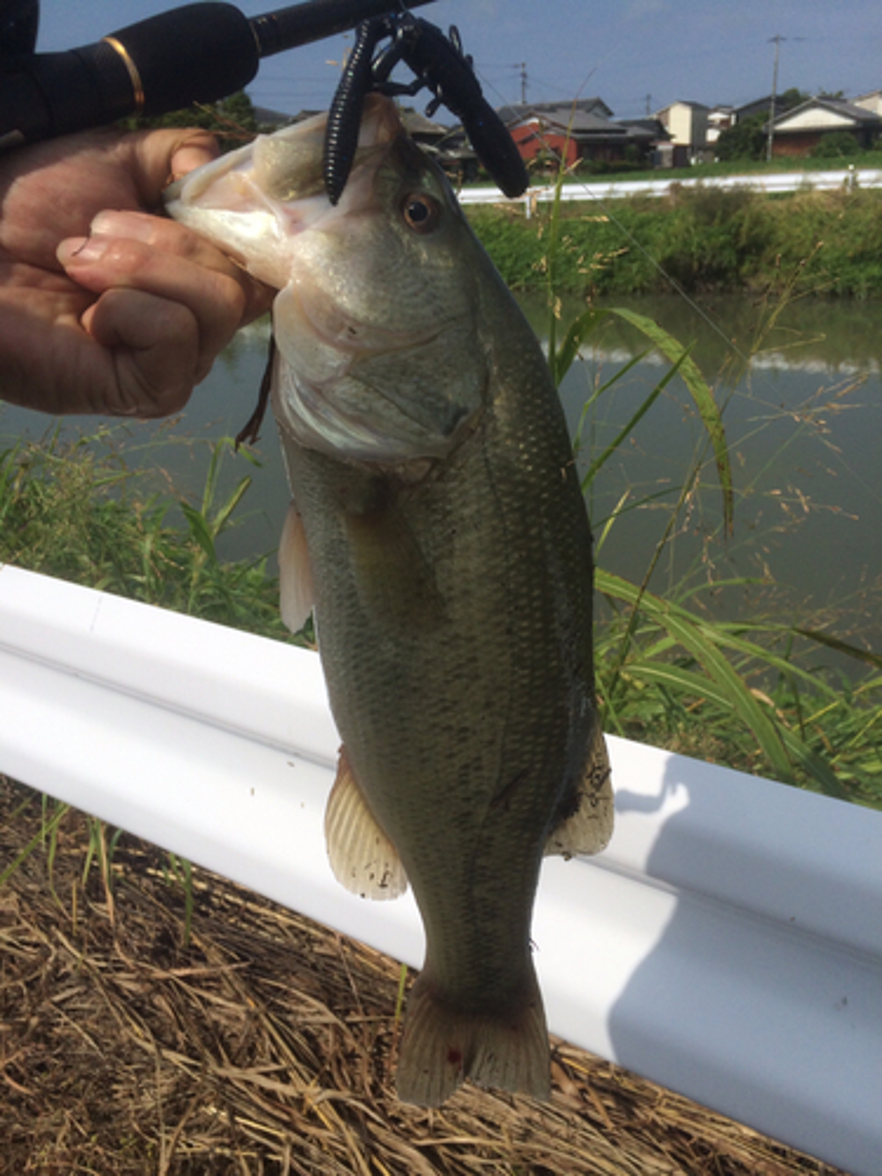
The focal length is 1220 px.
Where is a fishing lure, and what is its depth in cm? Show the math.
Pixel: (431, 76)
Opposite edges: (344, 69), (523, 161)
Span in pixels = sqrt((523 - 344)**2 + (161 - 69)**2) = 201 px
Actual span ~ 6.0 cm
Distance from the camera = focal length * actual span / span in pixels = 1220 * 6.0 / 201 = 36.4 cm
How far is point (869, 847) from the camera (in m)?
0.450
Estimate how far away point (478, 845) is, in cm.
44.4
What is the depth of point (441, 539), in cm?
40.9
